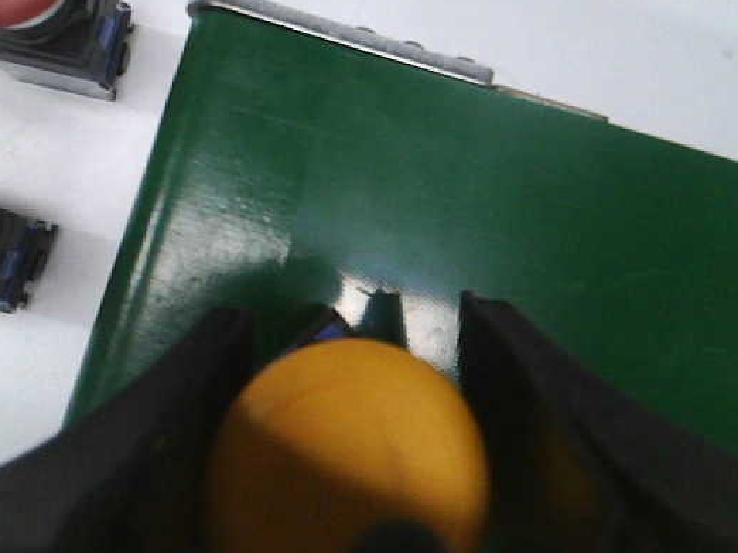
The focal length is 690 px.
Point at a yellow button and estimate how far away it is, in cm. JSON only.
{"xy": [345, 454], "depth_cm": 9.1}
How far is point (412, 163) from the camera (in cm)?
17.4
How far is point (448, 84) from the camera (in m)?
0.177
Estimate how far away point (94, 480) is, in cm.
6.9
